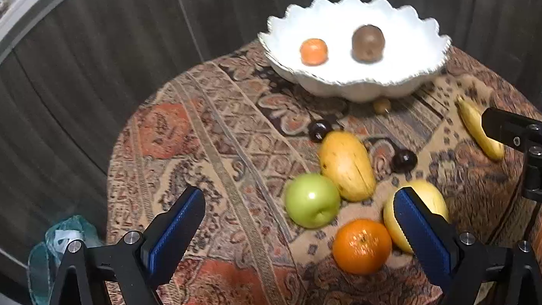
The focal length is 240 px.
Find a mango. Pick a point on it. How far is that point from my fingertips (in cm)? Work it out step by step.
Where the fingertips would meet: at (298, 183), depth ≈ 13.1 cm
Mango: at (347, 165), depth ≈ 21.1 cm
Ahead = object depth − fingertip depth = 21.1 − 13.1 = 8.0 cm
Right of the fingertips ≈ 4.4 cm
Down from the fingertips ≈ 0.5 cm
Straight-line distance = √(ahead² + right² + down²) = √(8.0² + 4.4² + 0.5²) = 9.1 cm
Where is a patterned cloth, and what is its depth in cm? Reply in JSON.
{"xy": [224, 138], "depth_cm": 29.1}
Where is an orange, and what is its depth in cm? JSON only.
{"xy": [362, 246], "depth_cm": 15.3}
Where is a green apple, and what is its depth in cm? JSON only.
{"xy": [312, 199], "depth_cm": 18.3}
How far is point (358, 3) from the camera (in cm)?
41.3
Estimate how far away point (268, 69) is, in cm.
38.5
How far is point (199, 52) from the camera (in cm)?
49.4
